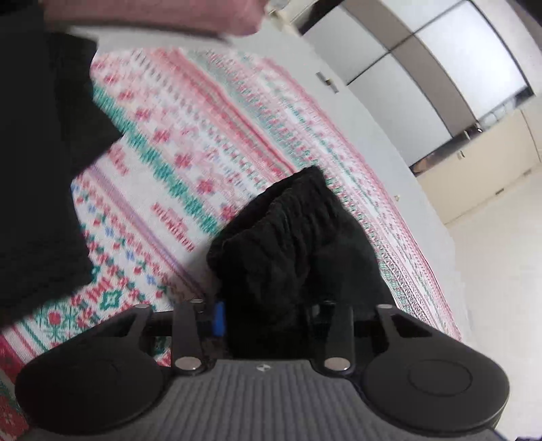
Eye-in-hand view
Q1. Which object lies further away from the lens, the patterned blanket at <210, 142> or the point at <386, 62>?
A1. It's the point at <386, 62>.

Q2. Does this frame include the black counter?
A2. nope

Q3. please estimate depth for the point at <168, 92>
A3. Around 0.22 meters.

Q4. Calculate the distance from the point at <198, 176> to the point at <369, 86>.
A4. They're about 2.03 meters apart.

